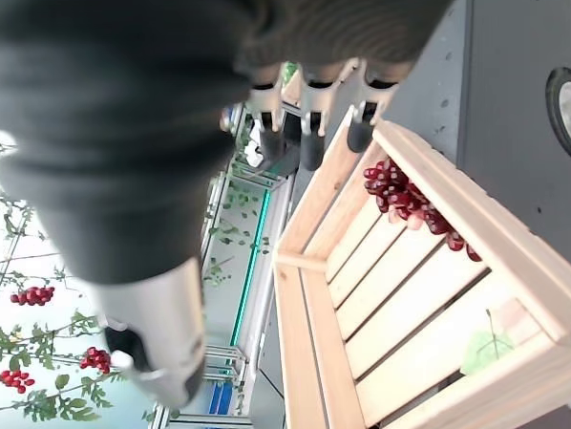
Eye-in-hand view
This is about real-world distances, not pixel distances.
The Euclidean distance from the spot at pixel (154, 135) to the spot at pixel (94, 248) measures 0.025 m.
The camera sees the spot at pixel (154, 135) at a depth of 0.051 m.
A straight line from the spot at pixel (564, 370) to the spot at pixel (162, 271) would be 0.216 m long.
